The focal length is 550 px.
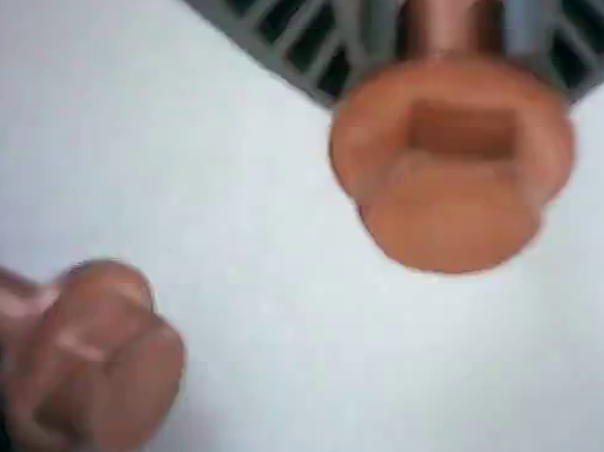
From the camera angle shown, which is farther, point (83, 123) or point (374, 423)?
point (374, 423)

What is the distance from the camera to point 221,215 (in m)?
0.146

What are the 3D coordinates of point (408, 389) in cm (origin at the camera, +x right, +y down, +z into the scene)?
(3.6, 5.4, 18.5)

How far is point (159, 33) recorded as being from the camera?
0.118 meters

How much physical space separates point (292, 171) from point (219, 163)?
0.059 ft

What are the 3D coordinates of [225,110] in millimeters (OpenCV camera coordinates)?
(-17, -26, 128)

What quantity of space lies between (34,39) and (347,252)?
0.090m

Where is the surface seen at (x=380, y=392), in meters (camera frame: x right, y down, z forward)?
(0.026, 0.056, 0.187)

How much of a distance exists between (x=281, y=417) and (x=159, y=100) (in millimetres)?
124

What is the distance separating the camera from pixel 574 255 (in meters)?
0.146

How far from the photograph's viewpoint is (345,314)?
16.5cm

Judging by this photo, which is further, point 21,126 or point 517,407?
point 517,407

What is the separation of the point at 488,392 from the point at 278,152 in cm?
11.0

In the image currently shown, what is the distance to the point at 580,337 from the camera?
16.4 cm

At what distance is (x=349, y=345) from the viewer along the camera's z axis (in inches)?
6.81

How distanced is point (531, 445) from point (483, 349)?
0.057 meters

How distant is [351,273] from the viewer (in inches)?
6.09

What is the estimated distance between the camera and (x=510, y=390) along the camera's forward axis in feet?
0.594

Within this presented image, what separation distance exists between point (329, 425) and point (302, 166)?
0.359 ft

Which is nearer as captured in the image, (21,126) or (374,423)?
(21,126)

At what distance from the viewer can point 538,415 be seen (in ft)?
0.619
